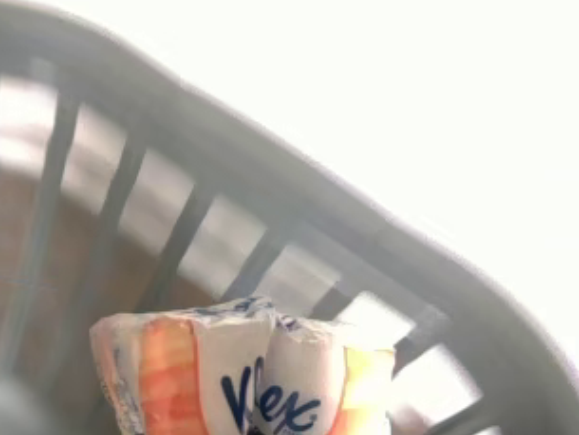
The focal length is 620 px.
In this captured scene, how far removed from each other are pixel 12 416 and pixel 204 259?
19.6 centimetres

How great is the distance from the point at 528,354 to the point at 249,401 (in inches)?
7.63

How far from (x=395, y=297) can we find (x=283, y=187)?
0.204ft

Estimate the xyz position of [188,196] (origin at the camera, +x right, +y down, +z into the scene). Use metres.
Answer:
(-0.043, -0.009, 0.259)

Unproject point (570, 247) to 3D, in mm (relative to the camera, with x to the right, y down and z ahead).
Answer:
(174, 20, 422)

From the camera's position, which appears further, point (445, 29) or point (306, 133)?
point (306, 133)

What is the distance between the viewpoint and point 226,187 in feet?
0.82

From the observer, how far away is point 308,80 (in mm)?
420

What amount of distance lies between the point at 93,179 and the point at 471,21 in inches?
9.20

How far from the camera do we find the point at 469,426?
261 millimetres

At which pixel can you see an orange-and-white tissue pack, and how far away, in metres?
(266, 413), 0.093 metres

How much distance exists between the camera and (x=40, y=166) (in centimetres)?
27.3

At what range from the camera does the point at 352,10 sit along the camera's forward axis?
39.0 centimetres

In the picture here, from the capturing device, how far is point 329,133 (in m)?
0.43

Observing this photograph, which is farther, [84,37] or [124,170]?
[124,170]

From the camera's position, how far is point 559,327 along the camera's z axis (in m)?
0.45

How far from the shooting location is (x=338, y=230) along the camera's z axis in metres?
0.25
